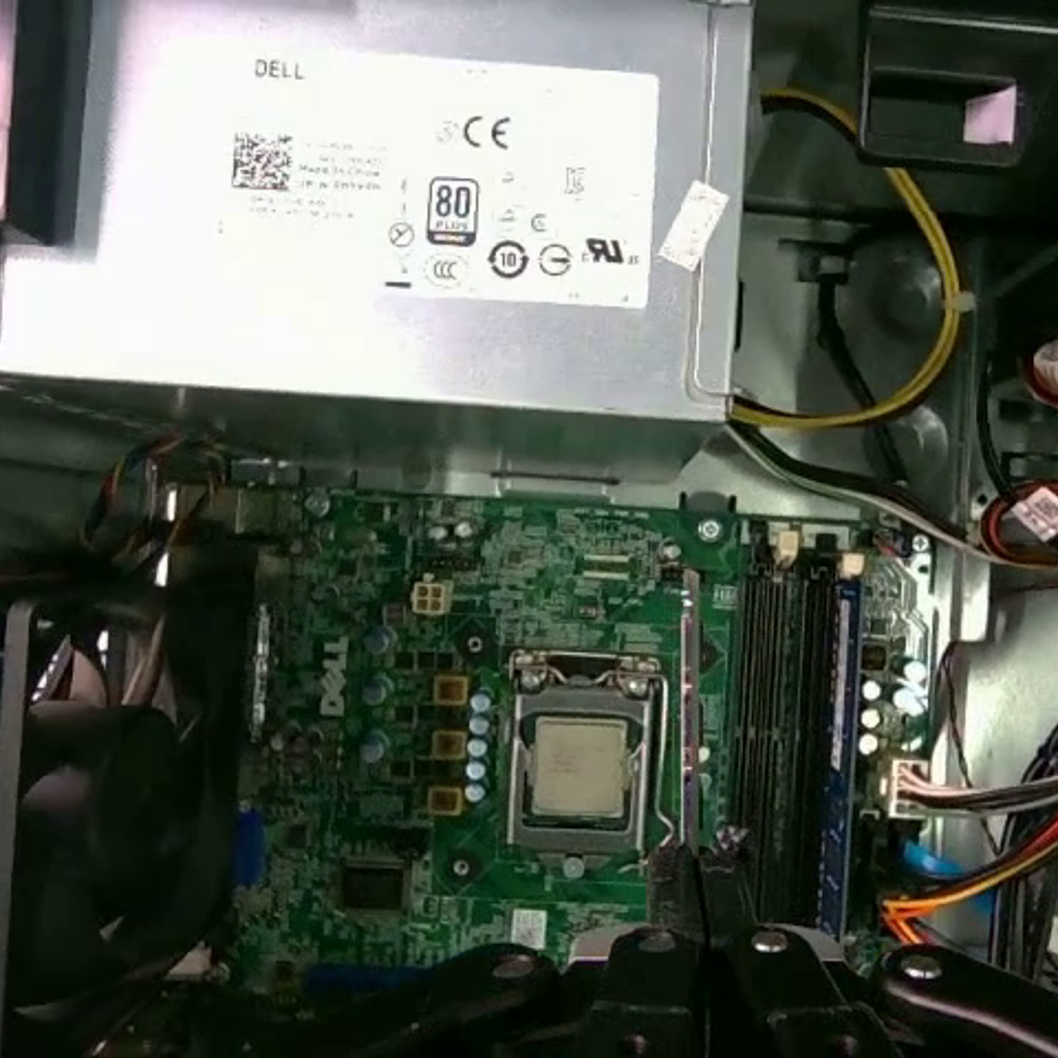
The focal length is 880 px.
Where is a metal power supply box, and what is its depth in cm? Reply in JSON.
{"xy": [393, 214], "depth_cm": 15.6}
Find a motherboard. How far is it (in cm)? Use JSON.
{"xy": [510, 695], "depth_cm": 29.4}
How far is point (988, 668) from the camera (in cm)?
32.1
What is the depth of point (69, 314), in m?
0.153
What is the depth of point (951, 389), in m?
0.316
